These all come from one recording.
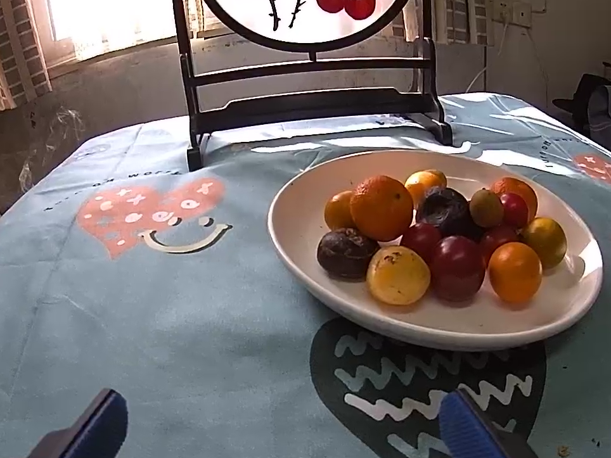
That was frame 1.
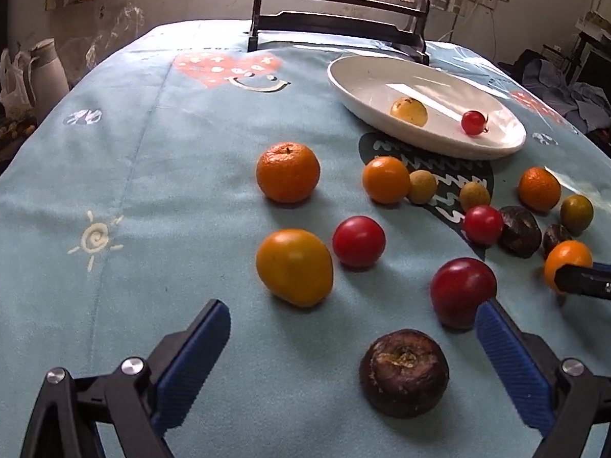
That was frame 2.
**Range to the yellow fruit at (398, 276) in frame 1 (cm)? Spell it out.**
twenty-one centimetres

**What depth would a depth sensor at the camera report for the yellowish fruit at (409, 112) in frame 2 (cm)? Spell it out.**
twenty-nine centimetres

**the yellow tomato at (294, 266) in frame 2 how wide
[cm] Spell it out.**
four centimetres

